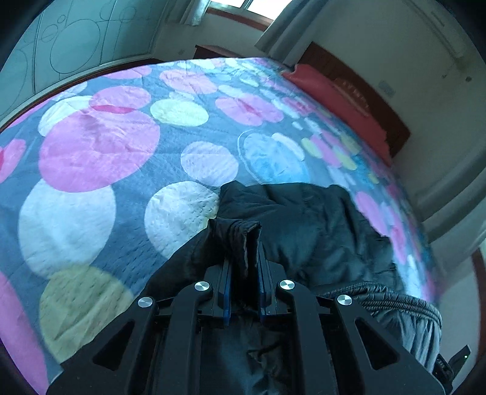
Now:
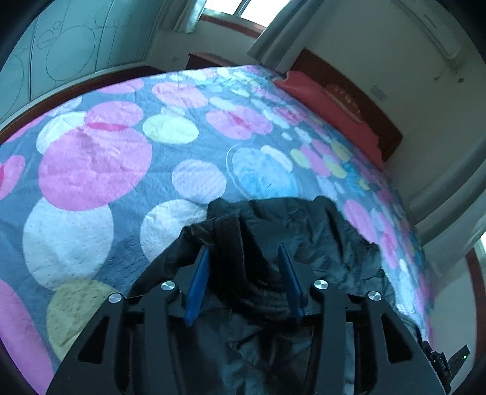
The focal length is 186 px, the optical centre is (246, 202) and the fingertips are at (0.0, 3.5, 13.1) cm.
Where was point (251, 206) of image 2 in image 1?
[265, 190]
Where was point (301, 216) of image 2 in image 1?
[317, 203]
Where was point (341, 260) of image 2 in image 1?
[356, 252]
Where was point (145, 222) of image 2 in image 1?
[151, 204]
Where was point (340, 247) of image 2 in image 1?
[354, 237]
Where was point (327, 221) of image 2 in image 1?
[342, 210]
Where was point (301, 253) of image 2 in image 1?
[321, 243]
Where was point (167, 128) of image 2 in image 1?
[176, 111]
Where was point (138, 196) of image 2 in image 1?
[144, 177]
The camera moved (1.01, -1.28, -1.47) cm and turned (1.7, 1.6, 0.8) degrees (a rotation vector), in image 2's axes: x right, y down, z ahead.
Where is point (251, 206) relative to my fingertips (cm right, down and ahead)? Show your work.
Same point in image 1: (265, 190)
Lens distortion: small
Corrected for the turn = (265, 190) rotated by (-1.7, -1.6, -0.8) degrees = (260, 195)
Disparity in y = 195 - 206 = -11 px
Pixels from centre = 195 - 202 = -7 px
Depth = (focal length * move down - pixels from centre * move ahead) / disparity = (186 * (-1.28) - (-7) * (-1.47)) / (-11) = (-238.08 - 10.29) / (-11) = -248.37 / (-11) = 22.6 cm
Right of the camera = (x - centre x) * depth / focal length = (251 - 246) * 22.6 / 186 = 0.6 cm
Down from the camera = (y - centre y) * depth / focal length = (206 - 202) * 22.6 / 186 = 0.5 cm
Offset = (right, down, depth) - fingertips = (0.6, 0.5, 22.6) - (0.0, 3.5, 13.1) = (0.6, -3.0, 9.5) cm
Between the fingers? no
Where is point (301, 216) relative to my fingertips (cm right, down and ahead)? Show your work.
Same point in image 1: (317, 203)
Lens distortion: too large to triangulate
Estimated depth ~ 24.1 cm
Right of the camera ~ 7.4 cm
Down from the camera ~ 1.9 cm
Offset = (right, down, depth) - fingertips = (7.4, 1.9, 24.1) - (0.0, 3.5, 13.1) = (7.4, -1.6, 11.0) cm
Between the fingers? no
